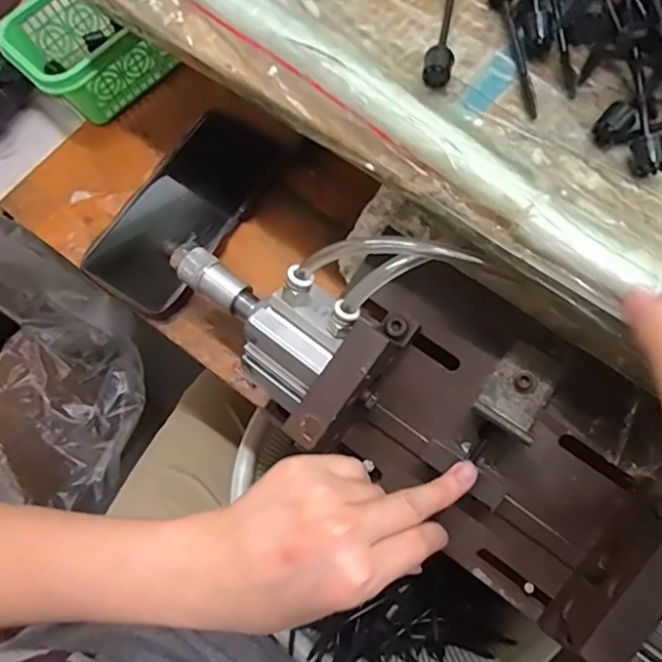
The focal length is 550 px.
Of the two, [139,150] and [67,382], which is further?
[67,382]

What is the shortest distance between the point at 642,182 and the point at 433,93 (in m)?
0.115

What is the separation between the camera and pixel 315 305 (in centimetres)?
30.6

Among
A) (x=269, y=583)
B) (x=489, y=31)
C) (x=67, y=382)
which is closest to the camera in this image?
(x=269, y=583)

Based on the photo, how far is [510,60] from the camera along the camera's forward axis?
29.2 centimetres

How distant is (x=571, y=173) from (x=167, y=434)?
1.639 feet

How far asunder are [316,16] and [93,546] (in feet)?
0.969

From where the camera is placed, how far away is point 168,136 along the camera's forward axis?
0.463m

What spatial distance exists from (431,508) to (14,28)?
18.60 inches

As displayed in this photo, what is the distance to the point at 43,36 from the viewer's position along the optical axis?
468 millimetres

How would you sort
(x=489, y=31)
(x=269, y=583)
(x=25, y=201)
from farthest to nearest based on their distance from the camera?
(x=25, y=201)
(x=489, y=31)
(x=269, y=583)

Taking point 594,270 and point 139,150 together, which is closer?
point 594,270

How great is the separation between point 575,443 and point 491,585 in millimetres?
99

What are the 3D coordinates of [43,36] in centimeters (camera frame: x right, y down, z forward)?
(-22.7, -23.3, 46.8)

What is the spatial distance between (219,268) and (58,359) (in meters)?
0.467

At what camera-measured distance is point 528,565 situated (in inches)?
12.14

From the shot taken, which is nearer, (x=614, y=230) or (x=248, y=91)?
(x=614, y=230)

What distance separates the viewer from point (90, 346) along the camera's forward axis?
76.3 centimetres

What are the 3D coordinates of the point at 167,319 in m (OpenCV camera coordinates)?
(-0.117, -0.007, 0.406)

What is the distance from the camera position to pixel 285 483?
24.8cm

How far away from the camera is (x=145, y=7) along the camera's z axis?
0.330m

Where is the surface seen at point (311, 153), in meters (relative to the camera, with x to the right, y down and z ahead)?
(-0.014, -0.134, 0.428)

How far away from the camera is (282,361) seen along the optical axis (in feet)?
1.007
